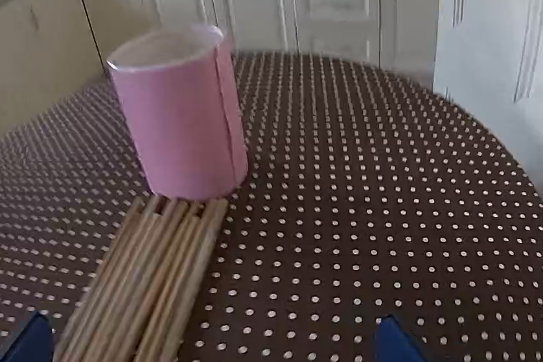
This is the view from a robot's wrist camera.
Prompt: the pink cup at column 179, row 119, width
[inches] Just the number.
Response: 3.0

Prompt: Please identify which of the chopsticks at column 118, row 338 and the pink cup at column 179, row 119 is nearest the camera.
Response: chopsticks

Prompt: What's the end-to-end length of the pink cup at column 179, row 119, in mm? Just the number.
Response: 125

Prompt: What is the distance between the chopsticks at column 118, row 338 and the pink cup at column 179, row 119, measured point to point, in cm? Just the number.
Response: 13.6

